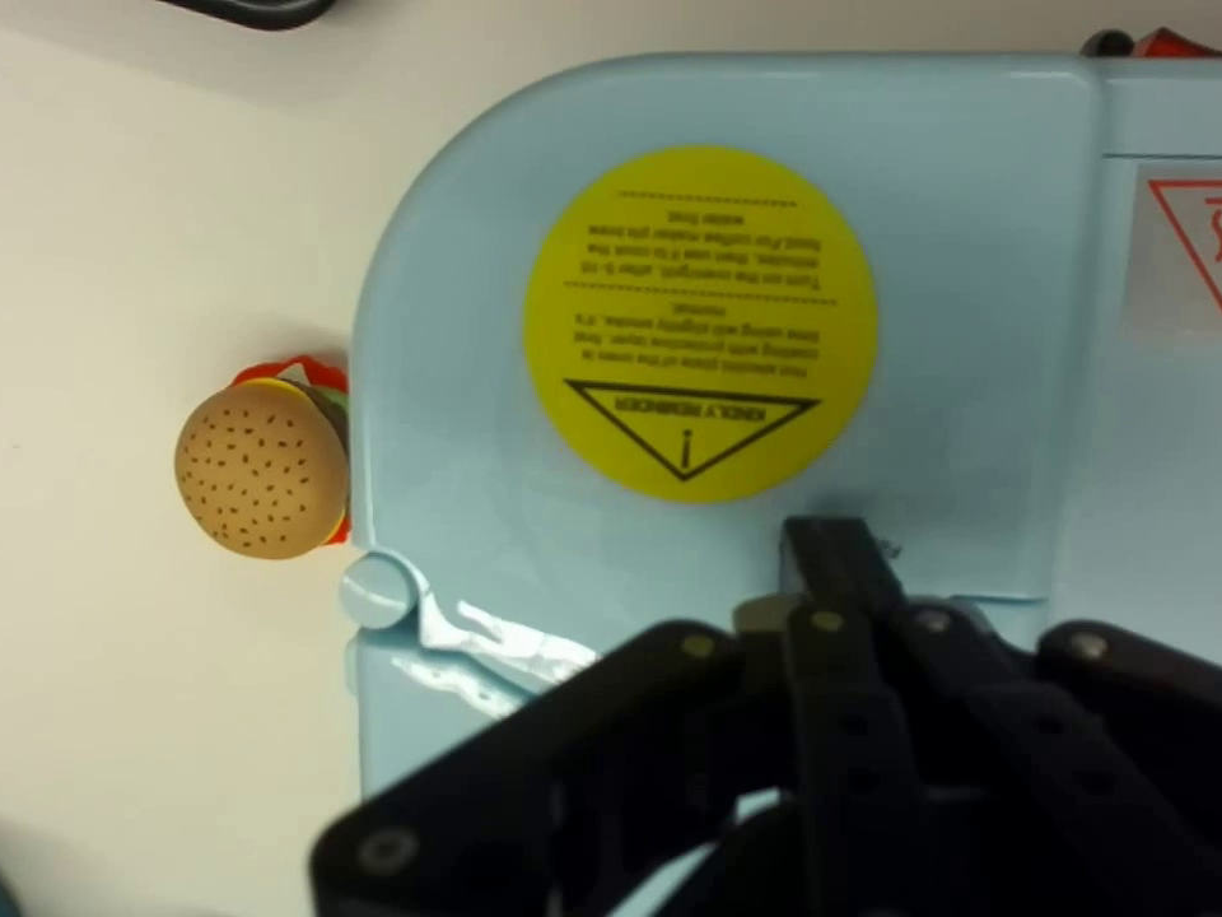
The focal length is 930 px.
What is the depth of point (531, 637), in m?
0.188
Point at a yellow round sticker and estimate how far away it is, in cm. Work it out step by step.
Position in the image: (703, 294)
Edge pixels: (700, 147), (700, 501)
Apparent size = 501 - 147 = 354 px
Actual size ≈ 6.5 cm
Depth = focal length · actual size / apparent size = 930 · 6.5 / 354 = 17.1 cm
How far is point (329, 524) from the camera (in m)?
0.362
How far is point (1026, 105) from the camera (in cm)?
16.2
